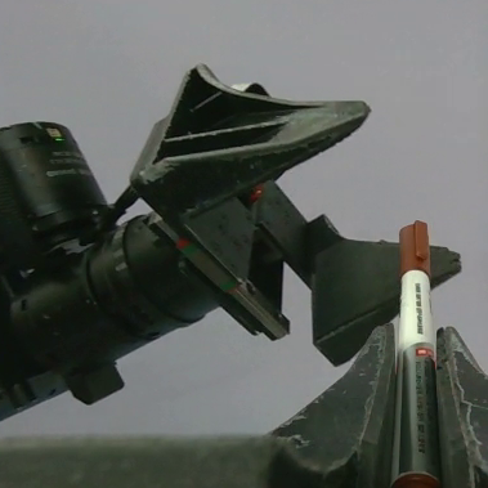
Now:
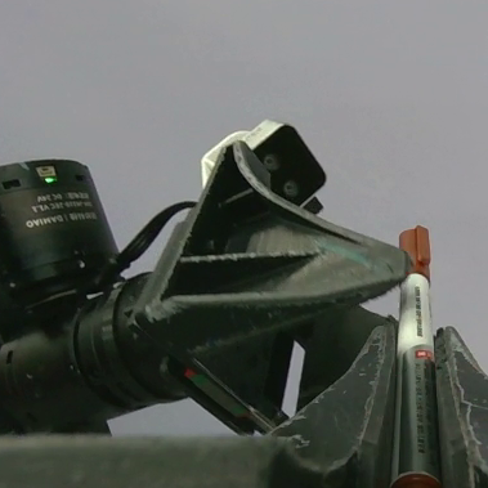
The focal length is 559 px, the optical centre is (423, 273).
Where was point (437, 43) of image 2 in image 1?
[404, 88]
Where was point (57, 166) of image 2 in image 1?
moved
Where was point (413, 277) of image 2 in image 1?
moved
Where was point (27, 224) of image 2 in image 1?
moved
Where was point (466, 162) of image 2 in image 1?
[430, 204]
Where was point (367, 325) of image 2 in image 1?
moved
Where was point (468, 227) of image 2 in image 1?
hidden
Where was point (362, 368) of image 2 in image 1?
on the gripper
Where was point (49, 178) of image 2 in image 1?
moved
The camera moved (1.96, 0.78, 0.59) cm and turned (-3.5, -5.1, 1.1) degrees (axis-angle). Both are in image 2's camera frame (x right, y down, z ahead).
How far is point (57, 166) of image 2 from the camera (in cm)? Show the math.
Match in image 1: it moved, so can't triangulate
Depth by eye ~ 25.3 cm
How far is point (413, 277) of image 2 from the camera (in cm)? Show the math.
Match in image 1: it moved, so can't triangulate
Depth by eye ~ 18.3 cm
